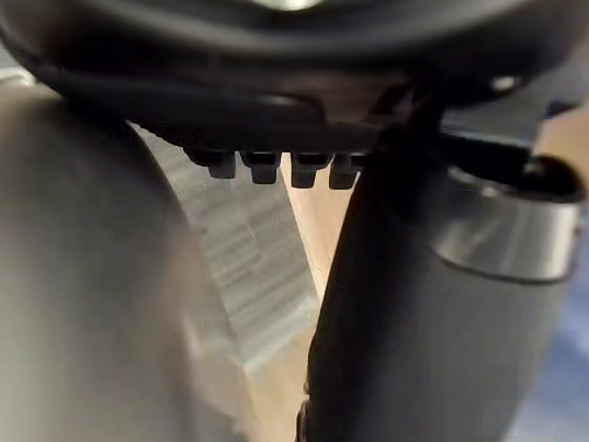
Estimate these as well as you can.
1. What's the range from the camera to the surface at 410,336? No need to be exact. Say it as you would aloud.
forty-six millimetres
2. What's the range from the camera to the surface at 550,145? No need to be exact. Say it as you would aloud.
three hundred ninety-one millimetres
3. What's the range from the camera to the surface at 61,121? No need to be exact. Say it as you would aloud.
seventy-one millimetres
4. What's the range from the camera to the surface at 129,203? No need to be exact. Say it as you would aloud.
seventy-four millimetres
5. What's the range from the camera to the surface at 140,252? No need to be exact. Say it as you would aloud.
seventy millimetres
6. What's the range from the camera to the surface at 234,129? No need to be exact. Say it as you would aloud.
sixty-seven millimetres
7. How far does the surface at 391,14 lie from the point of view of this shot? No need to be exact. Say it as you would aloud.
forty millimetres
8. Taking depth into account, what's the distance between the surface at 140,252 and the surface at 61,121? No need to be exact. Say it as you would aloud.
thirty-four millimetres
